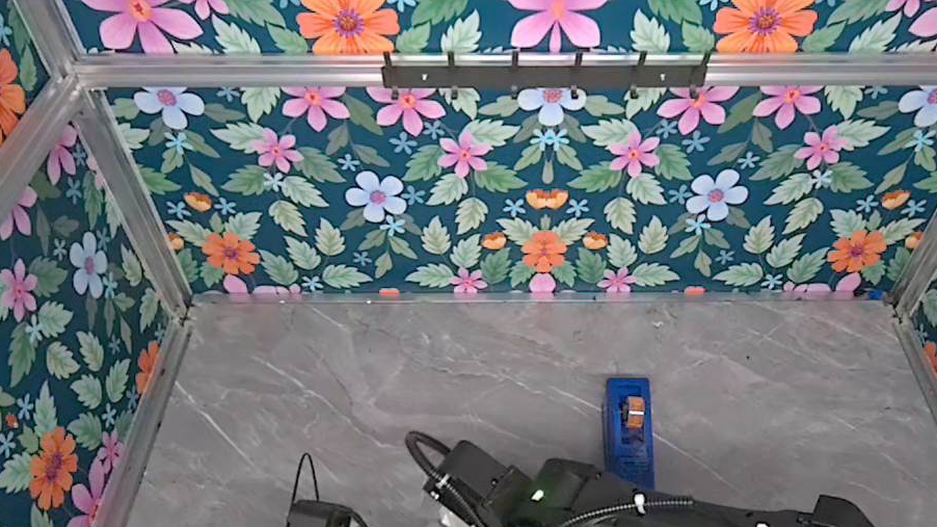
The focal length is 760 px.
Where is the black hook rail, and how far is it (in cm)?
(515, 75), 93.6 cm
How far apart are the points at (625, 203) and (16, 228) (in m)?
0.791
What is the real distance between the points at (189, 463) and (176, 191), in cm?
39.6
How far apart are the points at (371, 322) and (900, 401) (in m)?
0.798
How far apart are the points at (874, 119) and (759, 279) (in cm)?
30.2
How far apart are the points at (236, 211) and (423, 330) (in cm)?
32.9
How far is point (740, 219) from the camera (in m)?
1.157
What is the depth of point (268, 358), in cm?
115.4
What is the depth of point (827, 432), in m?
1.074
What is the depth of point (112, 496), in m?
1.058
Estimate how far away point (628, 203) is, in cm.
113.2
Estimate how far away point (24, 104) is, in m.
0.890
